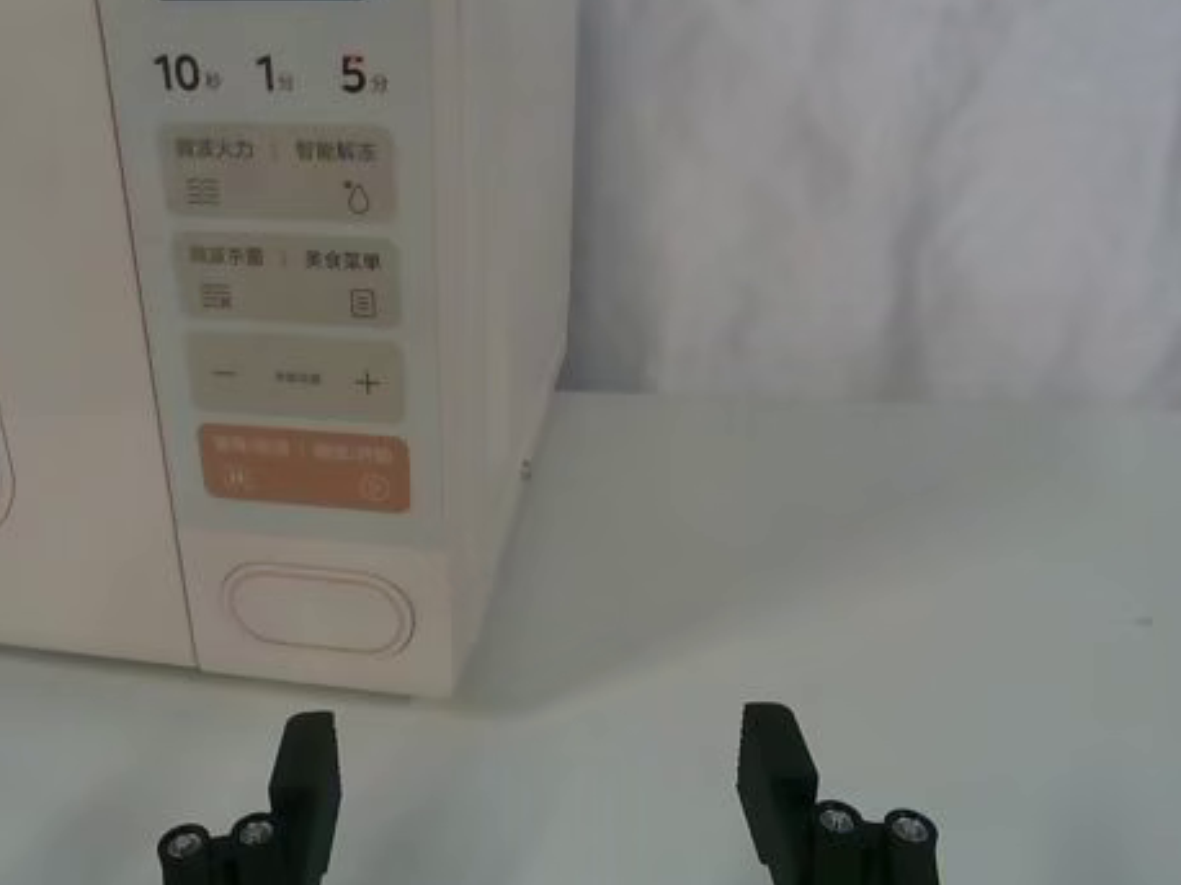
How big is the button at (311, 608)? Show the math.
Real size ≈ 5.6 cm
Edges: (226, 598), (413, 620)
Apparent size = √((413 - 226)² + (620 - 598)²) = 188 px
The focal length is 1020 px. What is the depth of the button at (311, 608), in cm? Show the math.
Depth = focal length · real size / apparent size = 1020 · 5.6 / 188 = 30.4 cm
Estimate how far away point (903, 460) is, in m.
0.469
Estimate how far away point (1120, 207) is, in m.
0.544
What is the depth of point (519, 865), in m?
0.264
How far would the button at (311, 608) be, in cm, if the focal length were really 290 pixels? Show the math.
Depth = focal length · real size / apparent size = 290 · 5.6 / 188 = 8.6 cm
